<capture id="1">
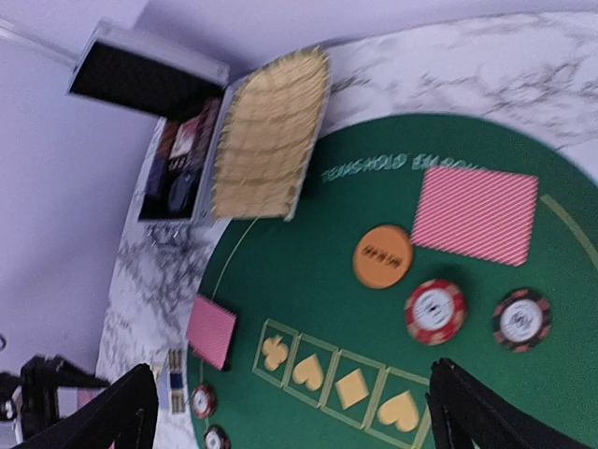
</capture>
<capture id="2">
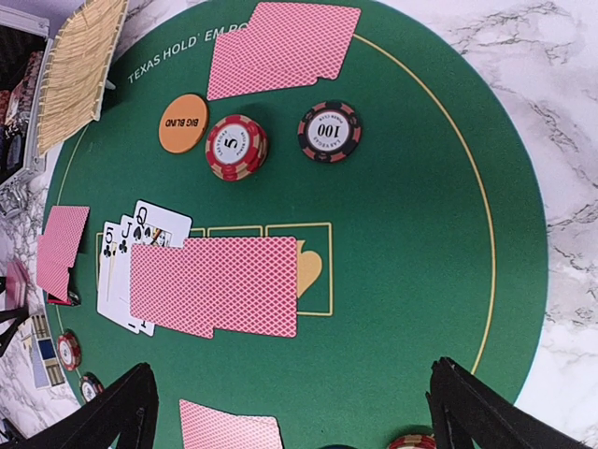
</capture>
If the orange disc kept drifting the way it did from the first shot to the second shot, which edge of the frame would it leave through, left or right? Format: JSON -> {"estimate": "left"}
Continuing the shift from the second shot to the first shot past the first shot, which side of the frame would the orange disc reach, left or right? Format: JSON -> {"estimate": "right"}
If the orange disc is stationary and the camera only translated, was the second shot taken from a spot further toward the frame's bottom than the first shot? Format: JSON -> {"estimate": "yes"}
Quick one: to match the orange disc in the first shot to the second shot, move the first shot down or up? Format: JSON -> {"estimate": "up"}
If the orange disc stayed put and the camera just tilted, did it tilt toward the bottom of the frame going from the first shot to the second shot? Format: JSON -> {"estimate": "yes"}
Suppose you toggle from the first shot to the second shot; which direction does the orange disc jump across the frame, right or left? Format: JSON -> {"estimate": "left"}
